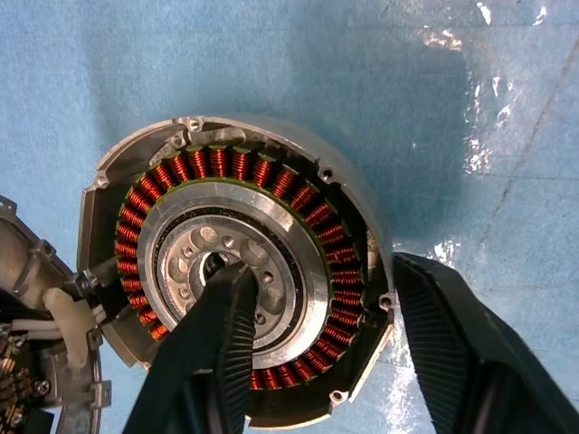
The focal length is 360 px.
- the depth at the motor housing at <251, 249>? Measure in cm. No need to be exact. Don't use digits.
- ten centimetres
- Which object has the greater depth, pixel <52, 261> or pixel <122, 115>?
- pixel <122, 115>
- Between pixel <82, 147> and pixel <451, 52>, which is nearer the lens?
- pixel <451, 52>
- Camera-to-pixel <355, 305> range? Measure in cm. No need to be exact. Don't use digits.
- ten centimetres
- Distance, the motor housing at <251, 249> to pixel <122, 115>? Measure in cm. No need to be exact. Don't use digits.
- nine centimetres
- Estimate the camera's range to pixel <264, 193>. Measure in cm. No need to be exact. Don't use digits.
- ten centimetres
